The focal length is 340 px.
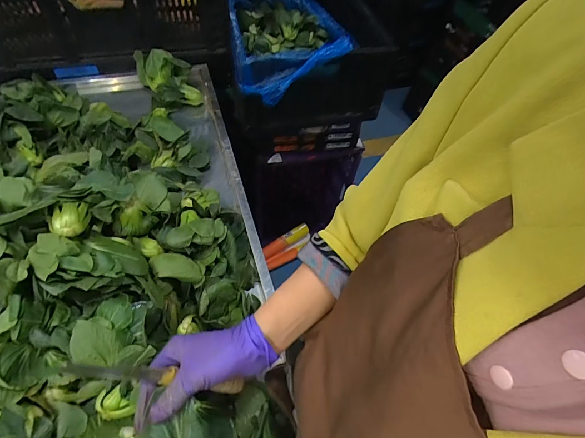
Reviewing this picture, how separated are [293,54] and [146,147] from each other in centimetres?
40.0

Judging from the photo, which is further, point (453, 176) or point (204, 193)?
point (204, 193)

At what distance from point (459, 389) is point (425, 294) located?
5.6cm

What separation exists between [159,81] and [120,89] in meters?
0.156

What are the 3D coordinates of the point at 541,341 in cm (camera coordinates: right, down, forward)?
(11.7, 5.7, 15.7)

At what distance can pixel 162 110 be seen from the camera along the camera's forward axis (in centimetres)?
80.7

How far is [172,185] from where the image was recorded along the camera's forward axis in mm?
711

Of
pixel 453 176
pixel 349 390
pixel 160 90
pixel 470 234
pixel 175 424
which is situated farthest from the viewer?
pixel 160 90

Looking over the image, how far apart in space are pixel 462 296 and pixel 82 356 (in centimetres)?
43.8

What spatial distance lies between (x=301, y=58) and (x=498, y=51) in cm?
66.5

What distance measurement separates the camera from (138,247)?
53.5 centimetres

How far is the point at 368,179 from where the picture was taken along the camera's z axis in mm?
377

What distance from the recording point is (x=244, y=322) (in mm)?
361

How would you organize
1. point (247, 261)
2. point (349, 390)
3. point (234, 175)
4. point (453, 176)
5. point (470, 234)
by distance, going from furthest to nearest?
1. point (234, 175)
2. point (247, 261)
3. point (349, 390)
4. point (453, 176)
5. point (470, 234)

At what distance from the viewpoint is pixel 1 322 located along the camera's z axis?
0.372 metres

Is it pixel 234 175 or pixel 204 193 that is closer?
pixel 204 193

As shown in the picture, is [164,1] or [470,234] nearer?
[470,234]

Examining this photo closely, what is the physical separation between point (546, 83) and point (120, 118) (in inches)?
32.38

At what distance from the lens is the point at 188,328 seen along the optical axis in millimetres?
494

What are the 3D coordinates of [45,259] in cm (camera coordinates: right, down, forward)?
(-30.4, 5.0, 41.3)

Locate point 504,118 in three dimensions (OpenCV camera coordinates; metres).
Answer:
(0.124, -0.059, 0.197)

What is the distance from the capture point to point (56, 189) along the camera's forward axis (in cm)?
53.4

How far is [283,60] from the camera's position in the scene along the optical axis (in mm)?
783
